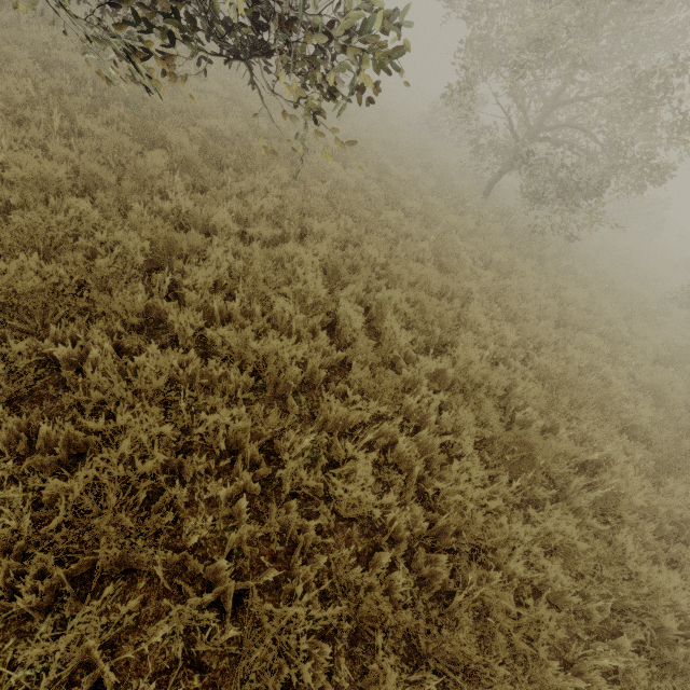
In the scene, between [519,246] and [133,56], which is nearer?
[133,56]

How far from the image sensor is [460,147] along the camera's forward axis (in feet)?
71.1

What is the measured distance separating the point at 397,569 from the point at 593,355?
548 cm

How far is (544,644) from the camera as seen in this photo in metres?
2.76

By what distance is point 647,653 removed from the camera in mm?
3158

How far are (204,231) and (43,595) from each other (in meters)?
4.95

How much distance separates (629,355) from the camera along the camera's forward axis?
8086 mm

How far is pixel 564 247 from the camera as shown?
40.0 feet

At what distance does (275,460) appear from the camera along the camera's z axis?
3350mm

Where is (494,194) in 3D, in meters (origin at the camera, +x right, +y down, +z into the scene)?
(6.65, -6.70, 15.37)

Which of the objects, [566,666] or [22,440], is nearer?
[22,440]

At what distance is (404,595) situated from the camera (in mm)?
2889

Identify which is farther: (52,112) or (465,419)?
(52,112)

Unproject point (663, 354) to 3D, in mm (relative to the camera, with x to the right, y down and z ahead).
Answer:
(7921, 228, 8578)

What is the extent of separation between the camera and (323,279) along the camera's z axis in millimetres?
5621

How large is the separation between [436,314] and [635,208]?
80.7ft

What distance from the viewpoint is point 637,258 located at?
17359mm

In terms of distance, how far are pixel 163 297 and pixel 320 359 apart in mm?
2090

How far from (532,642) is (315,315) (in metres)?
4.15

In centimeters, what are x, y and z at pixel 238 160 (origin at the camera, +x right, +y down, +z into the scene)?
(-230, -400, 746)

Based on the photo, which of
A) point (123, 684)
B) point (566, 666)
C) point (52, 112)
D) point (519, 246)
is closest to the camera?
point (123, 684)

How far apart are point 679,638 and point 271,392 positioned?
462cm

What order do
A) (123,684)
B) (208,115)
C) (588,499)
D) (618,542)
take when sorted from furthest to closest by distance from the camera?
(208,115) > (588,499) > (618,542) > (123,684)
